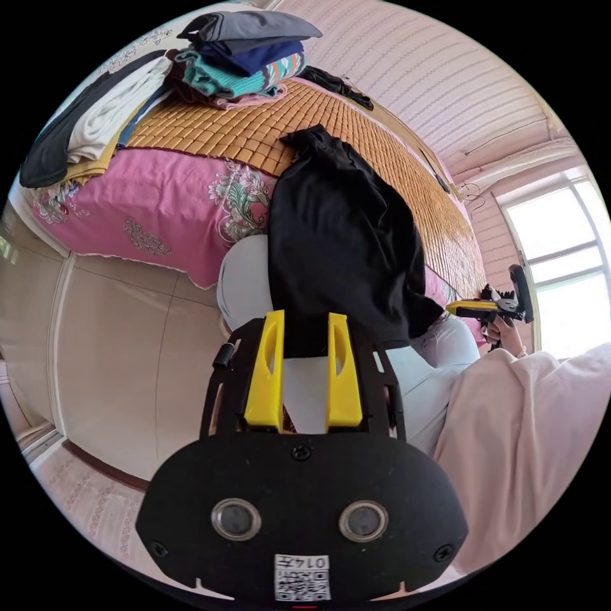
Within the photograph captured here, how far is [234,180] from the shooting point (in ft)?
0.73

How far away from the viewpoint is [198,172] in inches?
7.80

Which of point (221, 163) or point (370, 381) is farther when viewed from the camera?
point (221, 163)

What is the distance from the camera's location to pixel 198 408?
0.57 metres

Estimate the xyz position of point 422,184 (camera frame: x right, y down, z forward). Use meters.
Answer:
(0.538, -0.597, 0.607)

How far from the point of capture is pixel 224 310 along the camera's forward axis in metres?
0.27

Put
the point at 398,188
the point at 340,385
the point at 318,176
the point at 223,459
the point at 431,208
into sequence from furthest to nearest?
the point at 431,208 → the point at 398,188 → the point at 318,176 → the point at 340,385 → the point at 223,459

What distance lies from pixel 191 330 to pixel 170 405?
0.32 meters

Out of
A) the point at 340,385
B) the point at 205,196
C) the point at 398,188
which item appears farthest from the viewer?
the point at 398,188

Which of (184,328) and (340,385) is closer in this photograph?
(340,385)

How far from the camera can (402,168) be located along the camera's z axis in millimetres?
534

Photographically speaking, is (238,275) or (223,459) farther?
(238,275)

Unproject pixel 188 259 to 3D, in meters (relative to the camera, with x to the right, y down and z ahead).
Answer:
(-0.271, -0.118, 0.346)

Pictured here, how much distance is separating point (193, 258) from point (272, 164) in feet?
0.82

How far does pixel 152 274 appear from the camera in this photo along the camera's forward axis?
54.2cm

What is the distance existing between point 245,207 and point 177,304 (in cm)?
54.9

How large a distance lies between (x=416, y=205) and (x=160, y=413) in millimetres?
1241

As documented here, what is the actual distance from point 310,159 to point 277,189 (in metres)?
0.11

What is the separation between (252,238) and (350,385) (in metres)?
0.25

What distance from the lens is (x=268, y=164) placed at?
24.8 centimetres

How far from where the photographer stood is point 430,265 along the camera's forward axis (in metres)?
0.44

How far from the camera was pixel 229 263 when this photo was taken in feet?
0.81

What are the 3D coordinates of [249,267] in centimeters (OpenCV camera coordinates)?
(-8.1, -6.1, 23.7)
